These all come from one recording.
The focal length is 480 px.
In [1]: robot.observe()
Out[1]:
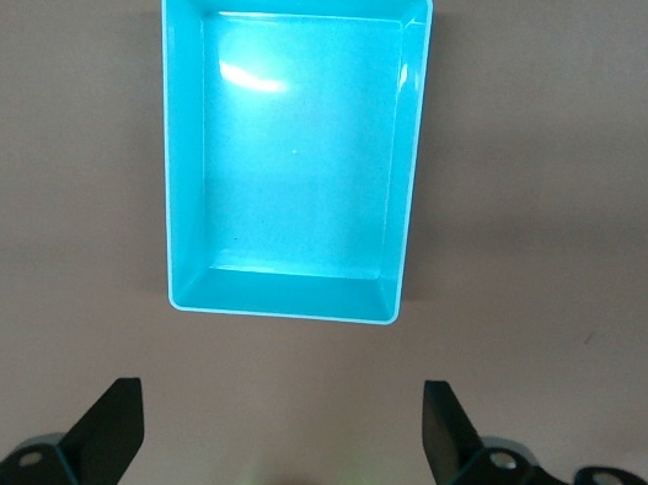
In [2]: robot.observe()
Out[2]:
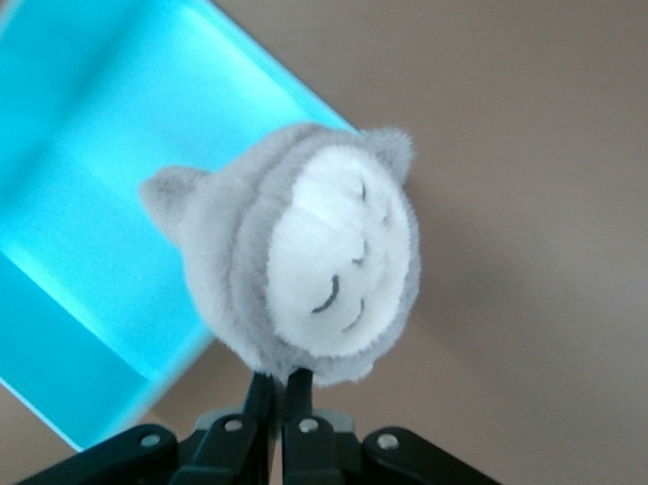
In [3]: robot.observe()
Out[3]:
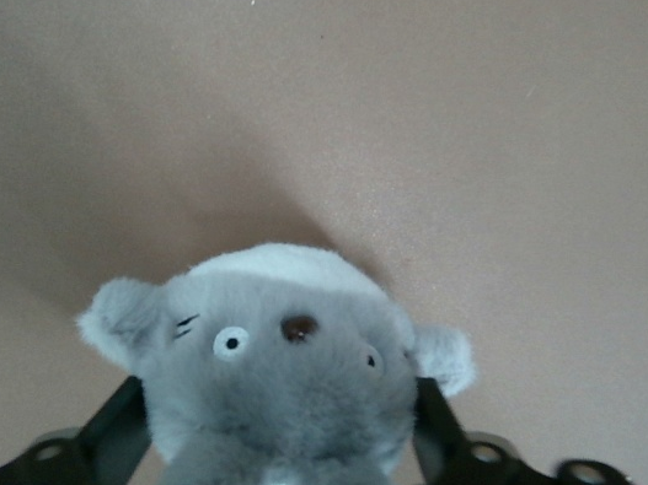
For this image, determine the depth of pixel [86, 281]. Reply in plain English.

From the lens, pixel [86, 281] is about 16.9 cm away.

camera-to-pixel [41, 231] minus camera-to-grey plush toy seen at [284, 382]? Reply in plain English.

Taking the grey plush toy seen at [284, 382] as the reference, pixel [41, 231] is farther away by 4.2 cm.

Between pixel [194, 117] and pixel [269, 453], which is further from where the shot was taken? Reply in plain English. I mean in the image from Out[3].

Seen from the camera, of pixel [269, 453] and pixel [194, 117] the further one is pixel [194, 117].

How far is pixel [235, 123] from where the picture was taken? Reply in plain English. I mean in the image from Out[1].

The depth of pixel [235, 123] is 54.3 cm.

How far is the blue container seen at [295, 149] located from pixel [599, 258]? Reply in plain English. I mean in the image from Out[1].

The straight-line distance between the blue container seen at [295, 149] and pixel [599, 258] is 39.0 cm.

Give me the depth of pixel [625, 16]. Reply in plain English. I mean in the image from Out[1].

Seen from the camera, pixel [625, 16] lies at a depth of 50.3 cm.

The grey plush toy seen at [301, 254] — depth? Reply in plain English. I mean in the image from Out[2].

The distance from the camera to the grey plush toy seen at [301, 254] comes out to 12.9 cm.

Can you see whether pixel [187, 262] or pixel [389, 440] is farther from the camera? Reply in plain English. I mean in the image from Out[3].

Of pixel [187, 262] and pixel [389, 440], the more remote from the camera is pixel [187, 262].

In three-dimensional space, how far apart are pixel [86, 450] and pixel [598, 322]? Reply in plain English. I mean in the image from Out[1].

The distance from pixel [86, 450] to pixel [598, 322] is 63.8 cm.

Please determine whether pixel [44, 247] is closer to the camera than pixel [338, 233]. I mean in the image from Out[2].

no

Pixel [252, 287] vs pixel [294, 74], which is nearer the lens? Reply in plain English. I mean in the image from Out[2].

Of pixel [294, 74] and pixel [252, 287], the one nearer the lens is pixel [252, 287].

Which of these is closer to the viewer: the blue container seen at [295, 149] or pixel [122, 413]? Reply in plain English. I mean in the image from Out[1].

Of the blue container seen at [295, 149] and pixel [122, 413], the one in front from the camera's view is pixel [122, 413].

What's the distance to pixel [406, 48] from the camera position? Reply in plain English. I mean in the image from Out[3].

The range from the camera to pixel [406, 48] is 16.9 cm.

